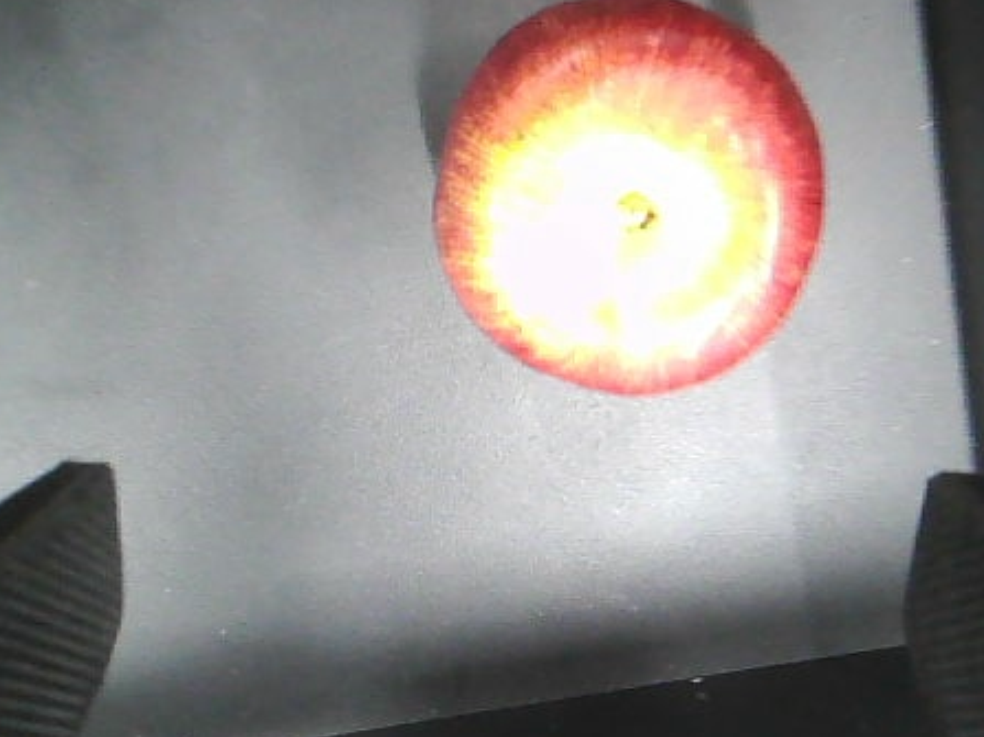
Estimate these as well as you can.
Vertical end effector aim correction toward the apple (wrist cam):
Up
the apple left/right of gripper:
Right
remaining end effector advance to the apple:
77 mm
